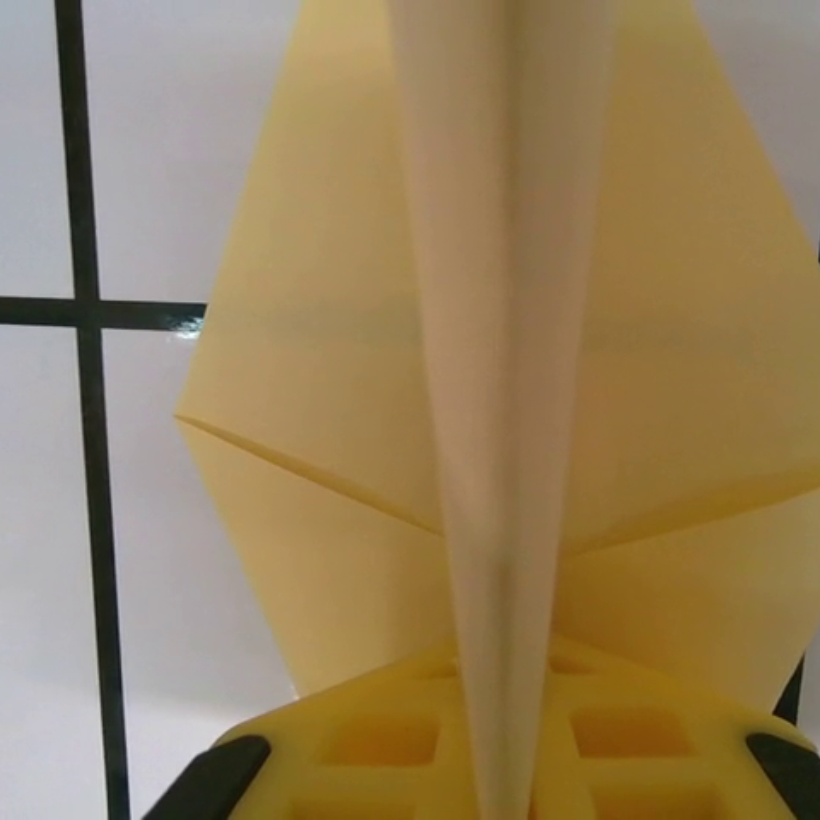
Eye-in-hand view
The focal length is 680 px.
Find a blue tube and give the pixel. I don't see a blue tube.
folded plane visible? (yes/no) Yes.
